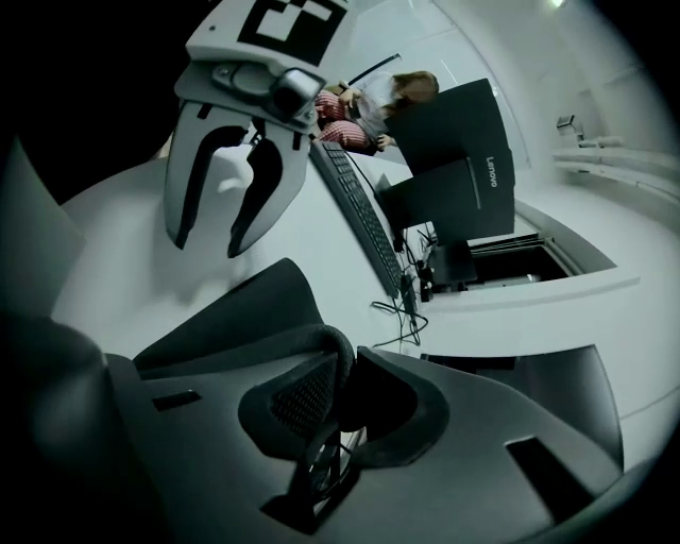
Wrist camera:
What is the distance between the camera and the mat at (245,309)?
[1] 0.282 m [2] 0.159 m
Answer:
2
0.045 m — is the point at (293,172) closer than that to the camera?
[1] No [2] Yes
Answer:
1
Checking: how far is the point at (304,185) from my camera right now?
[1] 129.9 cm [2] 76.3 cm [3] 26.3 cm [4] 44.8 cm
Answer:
3
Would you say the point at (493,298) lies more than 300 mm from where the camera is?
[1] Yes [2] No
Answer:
1
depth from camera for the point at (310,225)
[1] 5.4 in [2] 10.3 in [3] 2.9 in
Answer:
2
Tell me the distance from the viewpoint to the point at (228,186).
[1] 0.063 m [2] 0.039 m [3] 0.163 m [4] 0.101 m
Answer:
3
